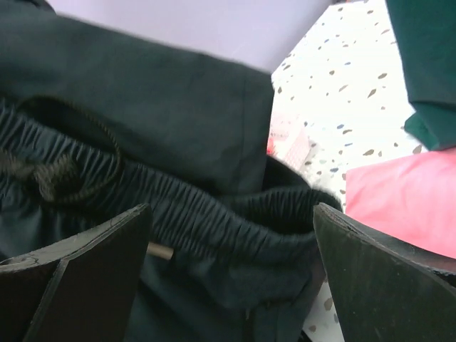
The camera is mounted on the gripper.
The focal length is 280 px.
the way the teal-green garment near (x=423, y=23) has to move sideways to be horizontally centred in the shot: left.
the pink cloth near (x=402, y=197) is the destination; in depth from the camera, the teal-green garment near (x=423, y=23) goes farther
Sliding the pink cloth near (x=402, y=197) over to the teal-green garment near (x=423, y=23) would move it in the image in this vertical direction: up.
